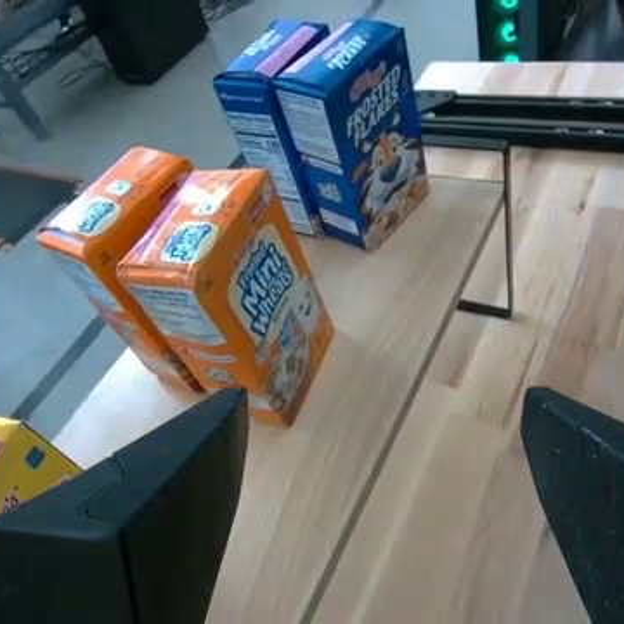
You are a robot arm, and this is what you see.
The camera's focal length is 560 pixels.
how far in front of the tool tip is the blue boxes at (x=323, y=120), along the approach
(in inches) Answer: 9.0 in
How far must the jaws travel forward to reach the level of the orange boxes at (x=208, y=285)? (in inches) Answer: 4.9 in
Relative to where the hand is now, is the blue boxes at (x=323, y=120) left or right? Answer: left
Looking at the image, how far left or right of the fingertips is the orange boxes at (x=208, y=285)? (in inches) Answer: left by 2.6 in
